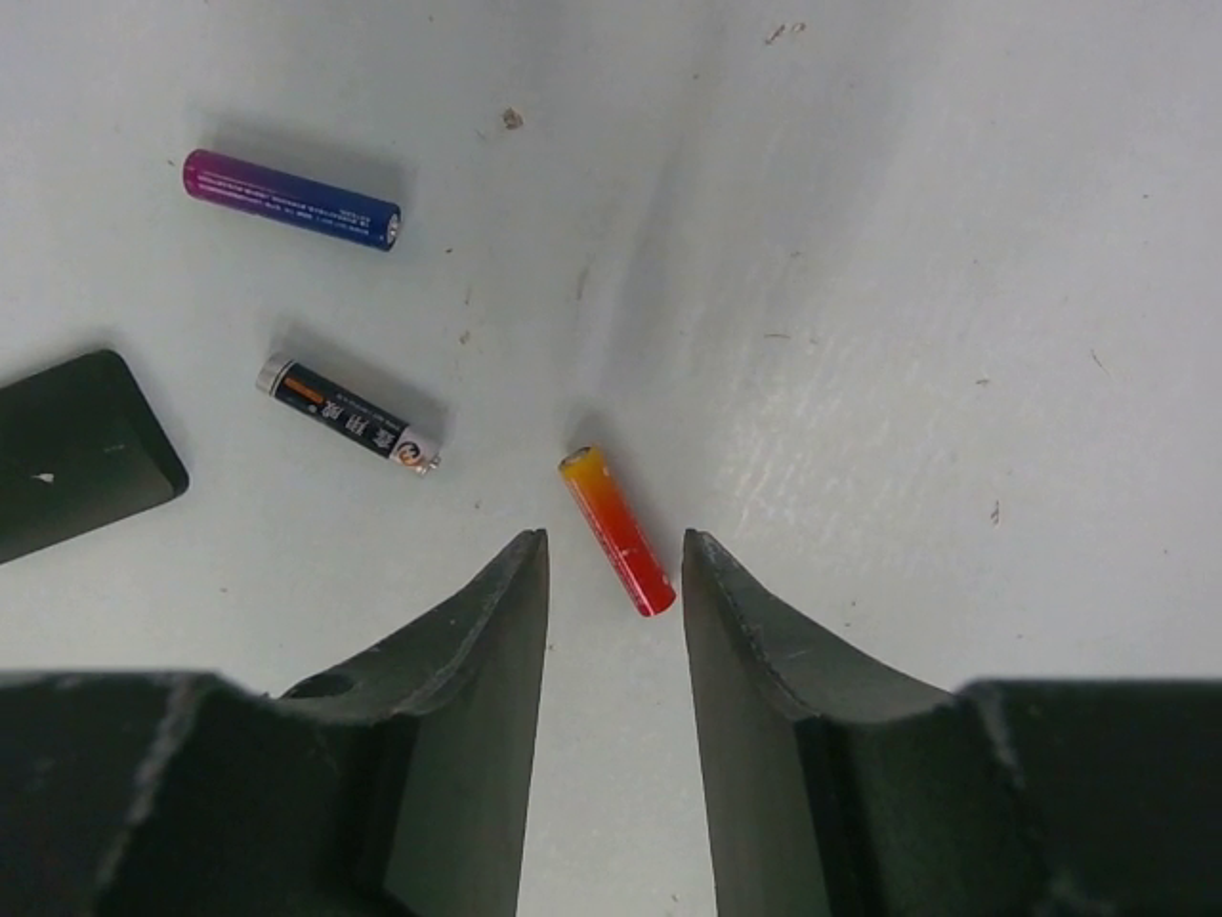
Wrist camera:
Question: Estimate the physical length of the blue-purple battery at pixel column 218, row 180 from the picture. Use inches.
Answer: ~1.7 inches.

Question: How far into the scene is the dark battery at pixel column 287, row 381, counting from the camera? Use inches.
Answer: ~6.4 inches.

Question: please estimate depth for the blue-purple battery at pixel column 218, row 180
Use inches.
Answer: ~6.0 inches.

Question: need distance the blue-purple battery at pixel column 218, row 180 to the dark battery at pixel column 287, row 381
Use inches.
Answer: ~1.7 inches.

